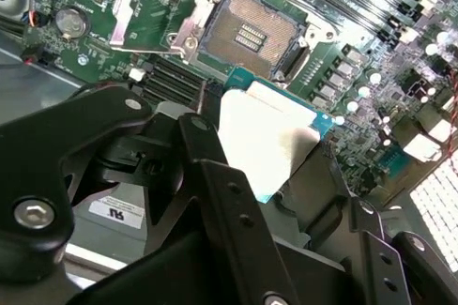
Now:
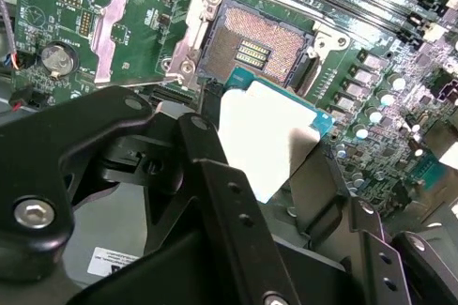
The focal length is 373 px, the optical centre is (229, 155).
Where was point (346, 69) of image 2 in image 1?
[331, 61]
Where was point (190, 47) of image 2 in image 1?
[195, 24]
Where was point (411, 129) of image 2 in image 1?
[382, 120]
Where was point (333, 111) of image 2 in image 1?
[316, 97]
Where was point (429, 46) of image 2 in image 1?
[403, 47]
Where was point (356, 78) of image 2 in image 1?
[338, 69]
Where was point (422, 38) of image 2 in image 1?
[398, 39]
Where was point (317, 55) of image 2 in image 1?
[307, 45]
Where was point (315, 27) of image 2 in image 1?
[308, 19]
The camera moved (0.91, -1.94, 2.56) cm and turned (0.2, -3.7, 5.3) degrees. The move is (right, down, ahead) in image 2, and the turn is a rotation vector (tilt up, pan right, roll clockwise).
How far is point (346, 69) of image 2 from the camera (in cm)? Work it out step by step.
Match in image 1: (331, 61)
Lens distortion: small
Without the rotation = (331, 61) rotated by (-0.2, 3.7, -5.3) degrees = (348, 50)
Parallax in y = 50 - 69 = -19 px
Pixels from centre = 50 - 155 = -105 px
Depth = (focal length * move down - pixels from centre * move ahead) / parallax = (373 * (-1.94) - (-105) * 2.56) / (-19) = (-723.62 - (-268.8)) / (-19) = -454.82 / (-19) = 23.9 cm
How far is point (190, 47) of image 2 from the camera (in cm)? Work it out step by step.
Match in image 1: (195, 24)
Lens distortion: small
Without the rotation = (195, 24) rotated by (-0.2, 3.7, -5.3) degrees = (207, 29)
Parallax in y = 29 - 47 = -18 px
Pixels from centre = 29 - 155 = -126 px
Depth = (focal length * move down - pixels from centre * move ahead) / parallax = (373 * (-1.94) - (-126) * 2.56) / (-18) = (-723.62 - (-322.56)) / (-18) = -401.06 / (-18) = 22.3 cm
